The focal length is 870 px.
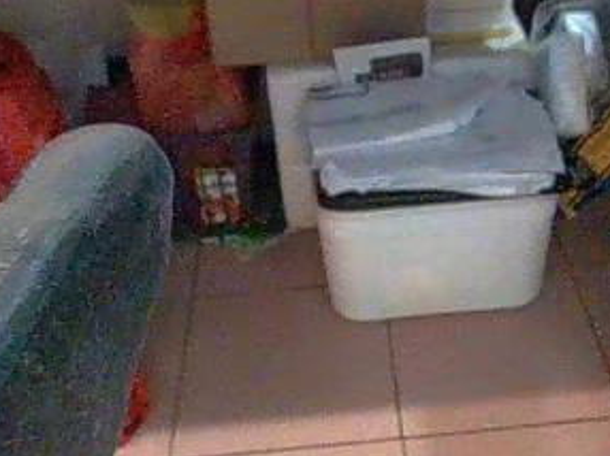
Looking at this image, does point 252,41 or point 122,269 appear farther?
point 252,41

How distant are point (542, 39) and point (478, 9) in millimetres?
109

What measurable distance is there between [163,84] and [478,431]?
64.1 cm

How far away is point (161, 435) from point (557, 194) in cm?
56.9

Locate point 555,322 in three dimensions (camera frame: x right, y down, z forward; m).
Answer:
(0.342, 0.129, 1.168)

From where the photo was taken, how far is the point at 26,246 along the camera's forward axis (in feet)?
0.244

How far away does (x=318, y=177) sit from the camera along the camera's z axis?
1063 mm

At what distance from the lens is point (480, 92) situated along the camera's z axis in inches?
44.67

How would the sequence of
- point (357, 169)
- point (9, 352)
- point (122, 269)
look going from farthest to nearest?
point (357, 169) > point (122, 269) > point (9, 352)

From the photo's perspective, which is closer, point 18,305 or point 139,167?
point 18,305

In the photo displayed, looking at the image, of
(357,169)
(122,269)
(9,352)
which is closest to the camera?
(9,352)

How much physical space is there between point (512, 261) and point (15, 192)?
1094 millimetres

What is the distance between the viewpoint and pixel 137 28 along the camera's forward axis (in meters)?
1.232

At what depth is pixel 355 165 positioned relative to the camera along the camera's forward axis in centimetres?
106.0

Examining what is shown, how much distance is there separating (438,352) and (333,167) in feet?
0.962

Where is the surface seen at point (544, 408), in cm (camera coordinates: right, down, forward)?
(29.5, 22.0, 106.2)

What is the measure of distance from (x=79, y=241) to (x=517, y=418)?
41.09 inches

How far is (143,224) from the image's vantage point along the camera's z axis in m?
0.093

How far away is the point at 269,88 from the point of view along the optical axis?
1.211 meters

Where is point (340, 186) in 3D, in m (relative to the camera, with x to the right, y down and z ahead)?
(0.044, -0.051, 1.043)

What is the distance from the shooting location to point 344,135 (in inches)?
43.19

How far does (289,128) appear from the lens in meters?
1.247

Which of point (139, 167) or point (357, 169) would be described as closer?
point (139, 167)
